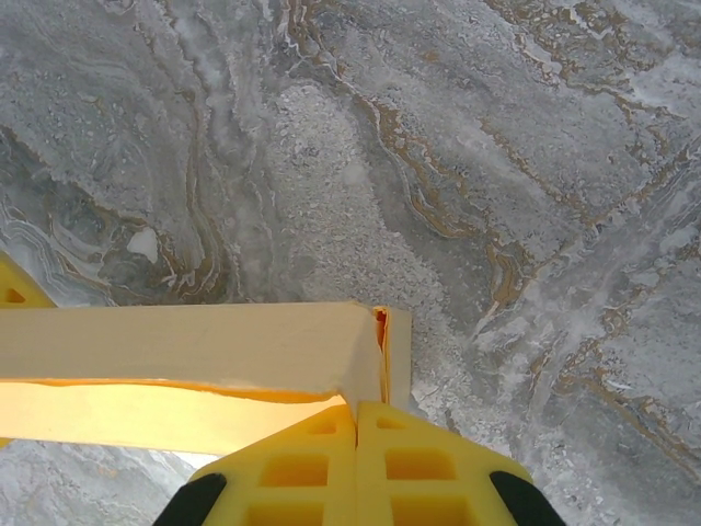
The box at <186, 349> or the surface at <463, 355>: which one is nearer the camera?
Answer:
the box at <186, 349>
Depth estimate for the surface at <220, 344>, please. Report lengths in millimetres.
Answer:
approximately 105 millimetres
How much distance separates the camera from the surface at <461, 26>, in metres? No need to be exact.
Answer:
approximately 0.22 metres
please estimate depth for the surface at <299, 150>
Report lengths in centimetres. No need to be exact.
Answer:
approximately 23 centimetres
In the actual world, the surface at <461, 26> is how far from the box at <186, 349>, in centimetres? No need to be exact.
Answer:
approximately 21 centimetres
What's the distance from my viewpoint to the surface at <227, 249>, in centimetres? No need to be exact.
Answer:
approximately 24 centimetres
